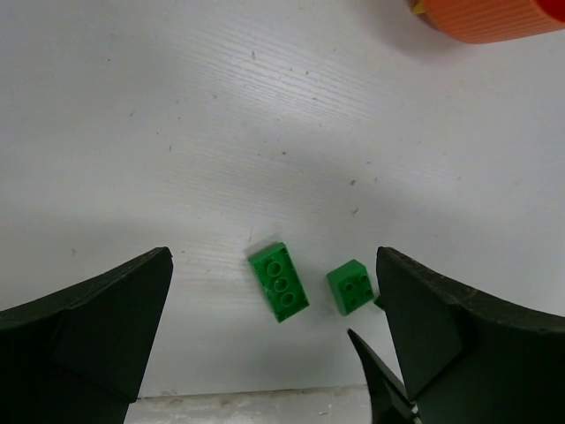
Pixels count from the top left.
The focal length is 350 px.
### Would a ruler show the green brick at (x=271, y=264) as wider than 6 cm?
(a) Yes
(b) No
(b) No

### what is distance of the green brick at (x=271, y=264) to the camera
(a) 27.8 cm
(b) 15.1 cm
(a) 27.8 cm

